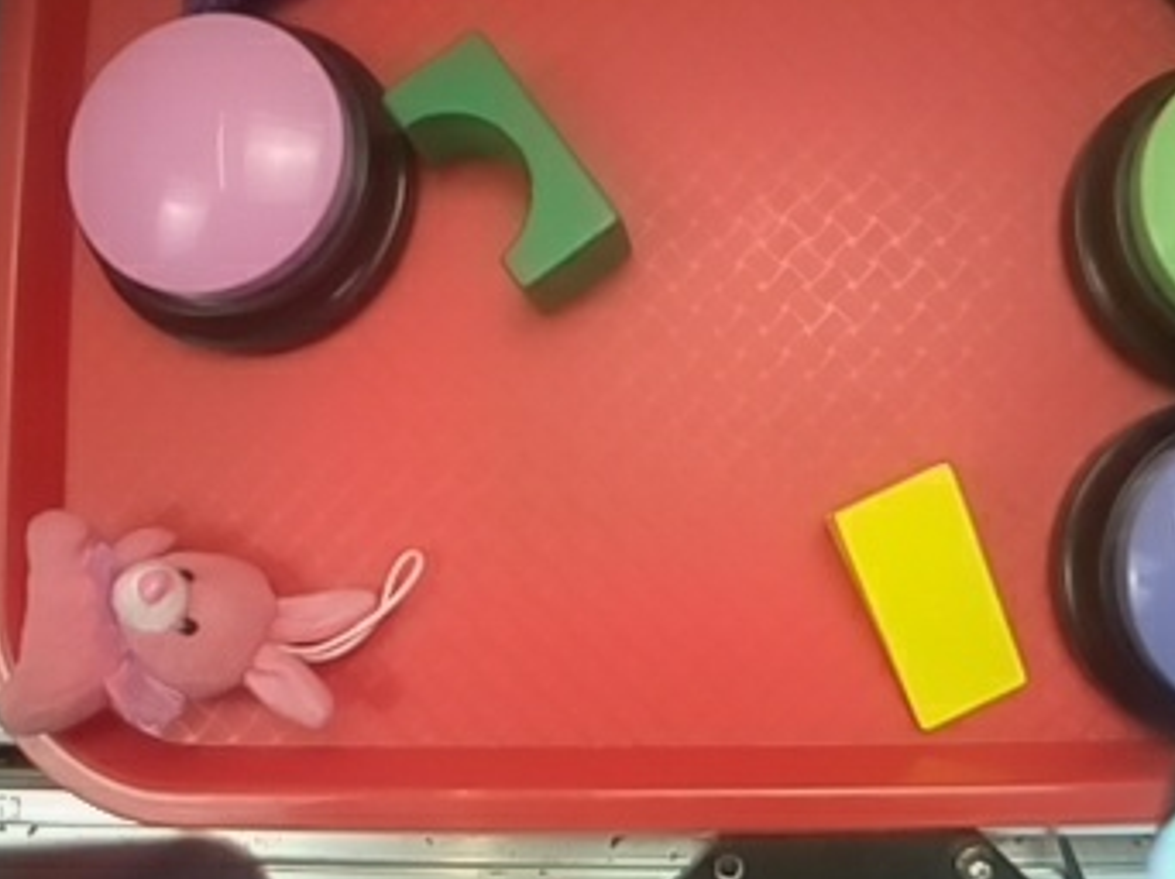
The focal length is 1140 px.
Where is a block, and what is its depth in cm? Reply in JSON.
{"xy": [534, 159], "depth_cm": 27.0}
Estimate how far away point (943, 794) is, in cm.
27.9
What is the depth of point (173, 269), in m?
0.266
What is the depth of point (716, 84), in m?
0.303
